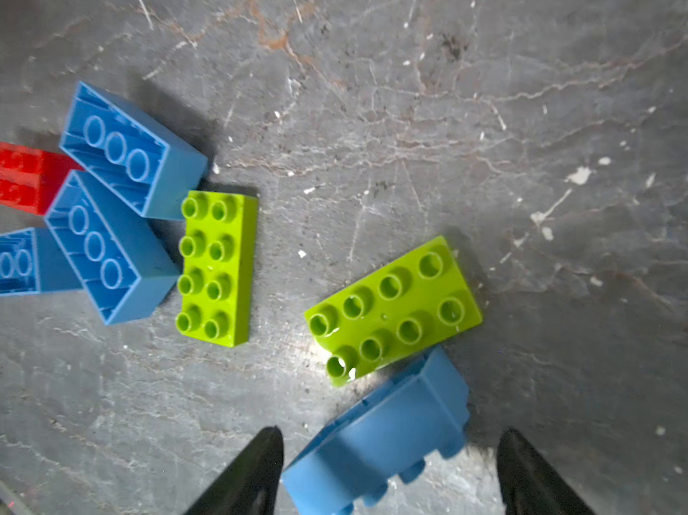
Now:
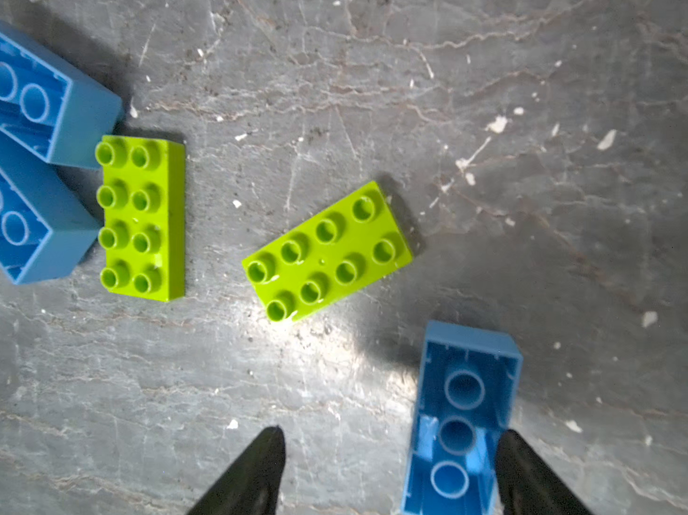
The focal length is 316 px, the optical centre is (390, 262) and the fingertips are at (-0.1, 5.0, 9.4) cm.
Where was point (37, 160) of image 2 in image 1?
[134, 215]
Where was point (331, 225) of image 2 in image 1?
[395, 280]
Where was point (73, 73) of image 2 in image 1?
[169, 137]
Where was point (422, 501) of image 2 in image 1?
out of view
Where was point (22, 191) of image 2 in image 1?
[120, 242]
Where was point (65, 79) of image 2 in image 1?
[163, 144]
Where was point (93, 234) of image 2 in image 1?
[173, 279]
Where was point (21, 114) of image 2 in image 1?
[126, 175]
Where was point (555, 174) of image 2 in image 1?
[651, 229]
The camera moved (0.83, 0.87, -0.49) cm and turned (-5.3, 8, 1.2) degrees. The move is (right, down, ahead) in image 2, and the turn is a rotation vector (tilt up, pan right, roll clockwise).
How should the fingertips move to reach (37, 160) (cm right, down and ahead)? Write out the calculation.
Match in image 1: (134, 215)
Lens distortion: small, but non-square pixels can throw off triangulation
Depth by eye ≈ 13.9 cm
Right of the camera ≈ -15.6 cm
Down from the camera ≈ -4.2 cm
From the fingertips = (right, down, depth) - fingertips = (-15.6, -4.2, 13.9) - (-0.1, 5.0, 9.4) = (-15.5, -9.2, 4.5) cm
If I closed now, would that point be between the fingertips? no
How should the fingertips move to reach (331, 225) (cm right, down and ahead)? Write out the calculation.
Match in image 1: (395, 280)
Lens distortion: small, but non-square pixels can throw off triangulation
Depth by eye ≈ 11.9 cm
Right of the camera = (x - centre x) * depth / focal length = (331 - 390) * 11.9 / 316 = -2.2 cm
Down from the camera = (y - centre y) * depth / focal length = (225 - 262) * 11.9 / 316 = -1.4 cm
From the fingertips = (right, down, depth) - fingertips = (-2.2, -1.4, 11.9) - (-0.1, 5.0, 9.4) = (-2.1, -6.4, 2.5) cm
If I closed now, would that point be between the fingertips? no
